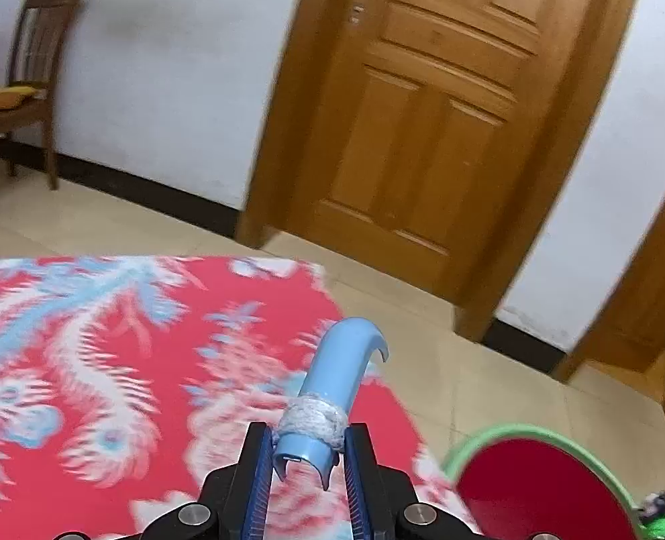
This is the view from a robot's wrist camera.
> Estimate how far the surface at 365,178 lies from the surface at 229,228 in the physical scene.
0.55 meters
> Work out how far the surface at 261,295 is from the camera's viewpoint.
0.38 meters
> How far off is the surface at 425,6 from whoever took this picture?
1.22 meters
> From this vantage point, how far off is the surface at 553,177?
1.16 meters
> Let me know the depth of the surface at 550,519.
0.36 meters
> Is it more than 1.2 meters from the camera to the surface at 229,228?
yes
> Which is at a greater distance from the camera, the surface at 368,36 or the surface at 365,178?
the surface at 365,178
